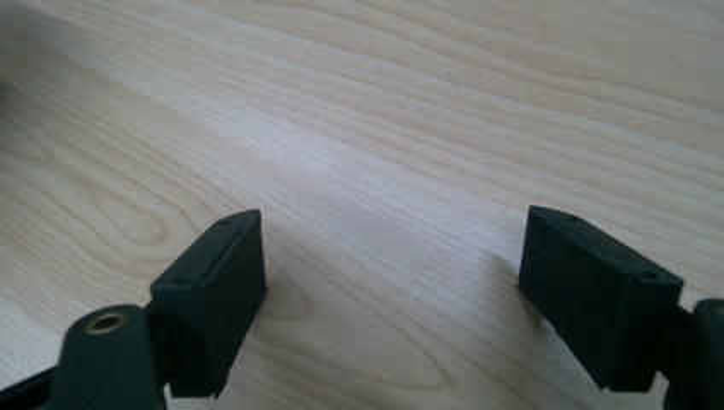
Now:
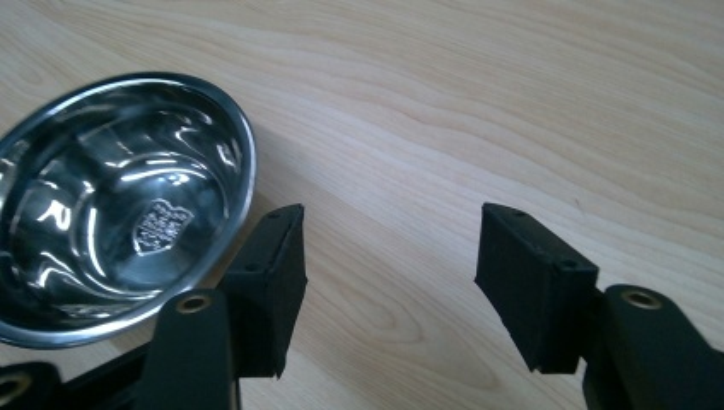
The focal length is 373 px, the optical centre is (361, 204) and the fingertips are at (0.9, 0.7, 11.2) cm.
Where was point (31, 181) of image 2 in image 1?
out of view
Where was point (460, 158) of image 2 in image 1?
[301, 35]
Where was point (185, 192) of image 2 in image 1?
out of view
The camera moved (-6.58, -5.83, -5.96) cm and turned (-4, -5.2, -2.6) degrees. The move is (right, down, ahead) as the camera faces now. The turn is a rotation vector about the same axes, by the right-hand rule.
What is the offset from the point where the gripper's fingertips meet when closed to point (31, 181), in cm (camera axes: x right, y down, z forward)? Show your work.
Match in image 1: out of view, so can't triangulate
Depth by eye ≈ 18.5 cm
Right of the camera ≈ -16.6 cm
Down from the camera ≈ -1.1 cm
From the fingertips = (right, down, depth) - fingertips = (-16.6, -1.1, 18.5) - (0.9, 0.7, 11.2) = (-17.5, -1.8, 7.3) cm
Between the fingers? no
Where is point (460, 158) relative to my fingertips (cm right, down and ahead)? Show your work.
Match in image 1: (301, 35)
Lens distortion: small
Without the rotation = (301, 35) rotated by (4, 5.2, 2.6) degrees = (342, 2)
Shift in y = 2 - 158 = -156 px
Pixels from centre = 2 - 204 = -202 px
Depth = (focal length × move down - pixels from centre × move ahead) / shift = (373 × (-5.83) - (-202) × (-5.96)) / (-156) = (-2174.59 - 1203.92) / (-156) = -3378.51 / (-156) = 21.7 cm
Right of the camera = (x - centre x) × depth / focal length = (460 - 361) × 21.7 / 373 = 5.8 cm
Down from the camera = (y - centre y) × depth / focal length = (158 - 204) × 21.7 / 373 = -2.7 cm
From the fingertips = (right, down, depth) - fingertips = (5.8, -2.7, 21.7) - (0.9, 0.7, 11.2) = (4.9, -3.4, 10.5) cm
Between the fingers? no
